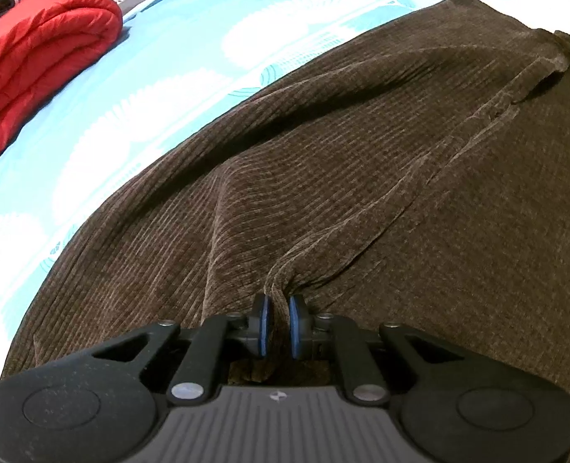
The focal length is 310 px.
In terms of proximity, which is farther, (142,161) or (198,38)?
(198,38)

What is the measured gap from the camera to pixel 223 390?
6.1cm

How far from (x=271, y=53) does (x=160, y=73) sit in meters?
0.169

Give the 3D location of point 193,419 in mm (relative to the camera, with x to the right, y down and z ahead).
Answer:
(-18, 37, 51)

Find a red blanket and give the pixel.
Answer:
[27,65]

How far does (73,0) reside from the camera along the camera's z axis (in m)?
0.371

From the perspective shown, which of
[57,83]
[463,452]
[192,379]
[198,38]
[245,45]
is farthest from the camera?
[57,83]

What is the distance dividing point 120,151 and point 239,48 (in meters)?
0.206

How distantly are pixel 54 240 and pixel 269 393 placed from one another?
32.7 centimetres

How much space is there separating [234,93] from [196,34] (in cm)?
22.5

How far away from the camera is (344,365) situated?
7.1 cm

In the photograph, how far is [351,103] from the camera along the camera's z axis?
20.9cm

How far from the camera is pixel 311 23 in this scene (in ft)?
1.168

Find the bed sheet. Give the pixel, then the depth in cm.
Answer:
[164,31], 46.9 cm

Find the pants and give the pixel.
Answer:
(372, 181)

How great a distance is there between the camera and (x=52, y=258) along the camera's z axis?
0.847ft

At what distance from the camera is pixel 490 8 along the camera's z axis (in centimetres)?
30.8

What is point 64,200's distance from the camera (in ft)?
0.973

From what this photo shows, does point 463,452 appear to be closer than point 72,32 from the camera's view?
Yes

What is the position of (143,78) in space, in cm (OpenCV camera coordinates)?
(-21.2, -22.8, 38.6)
